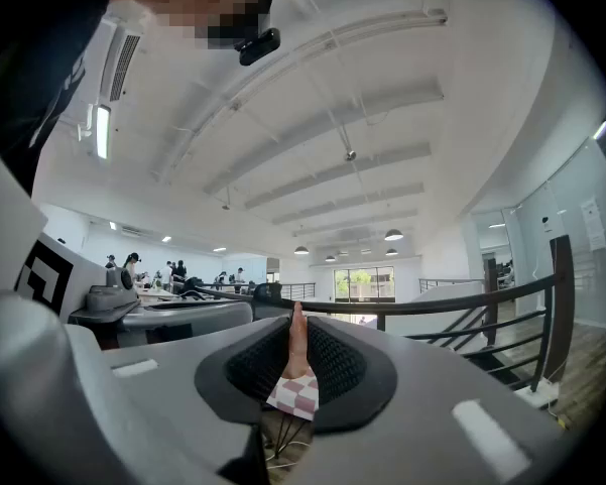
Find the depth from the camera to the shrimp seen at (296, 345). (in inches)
3.8 in
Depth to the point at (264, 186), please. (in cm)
394.5 cm
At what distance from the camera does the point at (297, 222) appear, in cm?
572.0 cm
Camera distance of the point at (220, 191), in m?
3.783 m
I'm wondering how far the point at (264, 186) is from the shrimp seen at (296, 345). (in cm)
430.4 cm
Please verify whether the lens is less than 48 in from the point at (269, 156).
No
